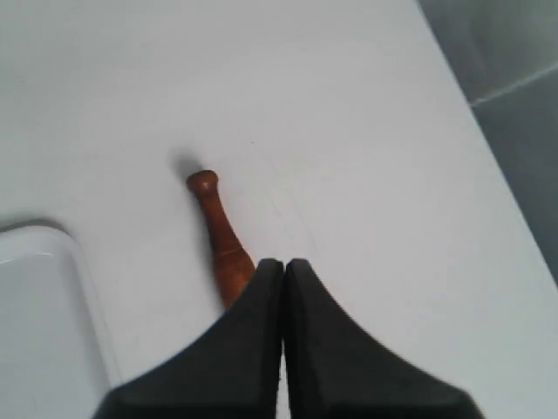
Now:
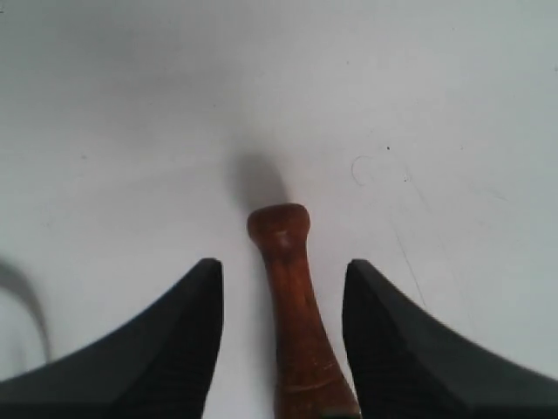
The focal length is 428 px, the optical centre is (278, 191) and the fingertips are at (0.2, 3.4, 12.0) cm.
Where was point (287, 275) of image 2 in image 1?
[211, 205]
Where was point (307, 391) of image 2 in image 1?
[228, 254]
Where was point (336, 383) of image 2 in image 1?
[240, 250]
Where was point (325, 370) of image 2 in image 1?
[234, 244]
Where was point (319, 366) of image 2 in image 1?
[231, 242]
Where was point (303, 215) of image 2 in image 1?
[214, 175]
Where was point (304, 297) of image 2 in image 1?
[220, 213]
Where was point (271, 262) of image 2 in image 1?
[201, 199]
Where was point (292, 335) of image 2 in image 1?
[216, 231]
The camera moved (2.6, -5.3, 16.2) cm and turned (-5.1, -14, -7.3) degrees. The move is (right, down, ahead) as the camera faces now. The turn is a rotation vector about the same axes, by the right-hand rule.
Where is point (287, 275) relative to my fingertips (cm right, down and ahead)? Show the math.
In image 1: (211, 205)
Lens distortion: small
Without the rotation = (211, 205) rotated by (5.1, 14, 7.3) degrees = (317, 165)
Parallax in y = 165 - 275 = -110 px
Pixels from centre = 165 - 191 = -26 px
Depth = (focal length · move down - pixels from centre · move ahead) / parallax = (428 · (-5.3) - (-26) · 16.2) / (-110) = (-2268.4 - (-421.2)) / (-110) = -1847.2 / (-110) = 16.8 cm
Right of the camera = (x - centre x) · depth / focal length = (287 - 278) · 16.8 / 428 = 0.4 cm
Down from the camera = (y - centre y) · depth / focal length = (275 - 191) · 16.8 / 428 = 3.3 cm
From the fingertips = (right, down, depth) - fingertips = (0.4, 3.3, 16.8) - (0.2, 3.4, 12.0) = (0.2, -0.1, 4.8) cm
Would the fingertips close on that exact spot? no
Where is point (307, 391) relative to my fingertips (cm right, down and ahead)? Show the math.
In image 1: (228, 254)
Lens distortion: small
Without the rotation = (228, 254) rotated by (5.1, 14, 7.3) degrees = (328, 215)
Parallax in y = 215 - 391 = -176 px
Pixels from centre = 215 - 191 = 24 px
Depth = (focal length · move down - pixels from centre · move ahead) / parallax = (428 · (-5.3) - 24 · 16.2) / (-176) = (-2268.4 - 388.8) / (-176) = -2657.2 / (-176) = 15.1 cm
Right of the camera = (x - centre x) · depth / focal length = (307 - 278) · 15.1 / 428 = 1.0 cm
Down from the camera = (y - centre y) · depth / focal length = (391 - 191) · 15.1 / 428 = 7.1 cm
From the fingertips = (right, down, depth) - fingertips = (1.0, 7.1, 15.1) - (0.2, 3.4, 12.0) = (0.8, 3.7, 3.1) cm
Would the fingertips close on that exact spot? no
